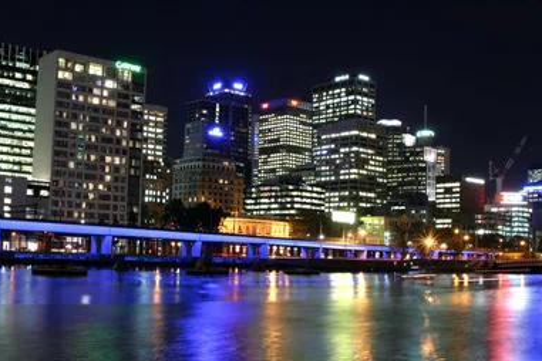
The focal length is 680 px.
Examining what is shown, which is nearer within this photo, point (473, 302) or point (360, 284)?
point (473, 302)

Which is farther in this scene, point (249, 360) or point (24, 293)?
point (24, 293)

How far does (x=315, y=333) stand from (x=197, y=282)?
48.6 meters

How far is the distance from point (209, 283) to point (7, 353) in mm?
51762

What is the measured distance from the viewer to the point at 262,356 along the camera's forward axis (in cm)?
1963

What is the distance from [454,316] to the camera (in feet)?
121

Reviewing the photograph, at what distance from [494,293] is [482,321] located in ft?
110

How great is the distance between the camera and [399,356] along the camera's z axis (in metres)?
20.7

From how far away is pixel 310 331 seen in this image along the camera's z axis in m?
26.2

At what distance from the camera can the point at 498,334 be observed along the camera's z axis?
28016 millimetres

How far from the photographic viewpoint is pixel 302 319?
31.7 m

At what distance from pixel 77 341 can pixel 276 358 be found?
6846 mm

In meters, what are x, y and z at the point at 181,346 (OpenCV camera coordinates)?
(-2.85, 5.29, 21.28)

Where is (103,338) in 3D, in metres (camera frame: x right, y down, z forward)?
(-5.65, 5.35, 22.32)

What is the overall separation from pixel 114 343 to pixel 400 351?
30.0 feet

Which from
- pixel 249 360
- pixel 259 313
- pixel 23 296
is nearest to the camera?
pixel 249 360

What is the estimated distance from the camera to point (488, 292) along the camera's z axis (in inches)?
2687

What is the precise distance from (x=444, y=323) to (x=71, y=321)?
1721cm

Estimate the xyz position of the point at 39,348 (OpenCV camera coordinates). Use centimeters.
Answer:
(-692, 503, 1962)

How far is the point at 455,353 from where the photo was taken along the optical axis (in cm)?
2188

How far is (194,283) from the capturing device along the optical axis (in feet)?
227

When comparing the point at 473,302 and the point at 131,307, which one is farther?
the point at 473,302

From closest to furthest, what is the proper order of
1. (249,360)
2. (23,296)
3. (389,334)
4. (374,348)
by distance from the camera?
(249,360)
(374,348)
(389,334)
(23,296)
